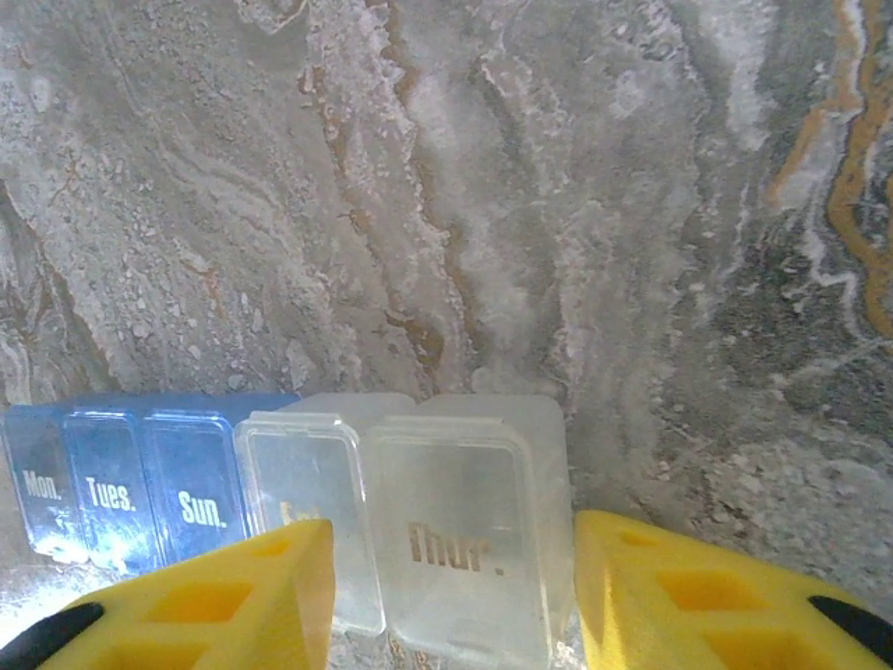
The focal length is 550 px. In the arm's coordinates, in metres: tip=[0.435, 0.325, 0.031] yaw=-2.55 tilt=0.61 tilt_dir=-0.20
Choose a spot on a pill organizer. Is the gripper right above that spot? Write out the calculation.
Pill organizer: pixel (299, 450)
Going straight down, the gripper lands at: (454, 542)
Error right in the picture ≈ -0.024 m
Error up in the picture ≈ 0.017 m
Picture right, in the arm's axes = (cos(yaw), sin(yaw)) = (cos(-2.55), sin(-2.55)) = (-0.830, -0.558)
Picture up, in the arm's axes = (-sin(yaw), cos(yaw)) = (0.558, -0.830)
Move = error right × picture right + error up × picture up = -0.024 × (-0.830, -0.558) + 0.017 × (0.558, -0.830) = (0.029, -0.001) m
Goal = tip + move = (0.435, 0.325) + (0.029, -0.001) = (0.464, 0.324) m
Distance to move = √(0.029² + (-0.001)²) = 0.029 m
Lined up (within 0.02 m)? 0.029 ≥ 0.02, so no
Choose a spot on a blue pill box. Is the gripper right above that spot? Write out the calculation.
Blue pill box: pixel (32, 426)
Going straight down, the gripper lands at: (454, 542)
Error right in the picture ≈ -0.104 m
Error up in the picture ≈ 0.016 m
Picture right, in the arm's axes = (cos(yaw), sin(yaw)) = (cos(-2.55), sin(-2.55)) = (-0.830, -0.558)
Picture up, in the arm's axes = (-sin(yaw), cos(yaw)) = (0.558, -0.830)
Move = error right × picture right + error up × picture up = -0.104 × (-0.830, -0.558) + 0.016 × (0.558, -0.830) = (0.095, 0.045) m
Goal = tip + move = (0.435, 0.325) + (0.095, 0.045) = (0.530, 0.370) m
Distance to move = √(0.095² + 0.045²) = 0.105 m
Lined up (within 0.02 m)? 0.105 ≥ 0.02, so no
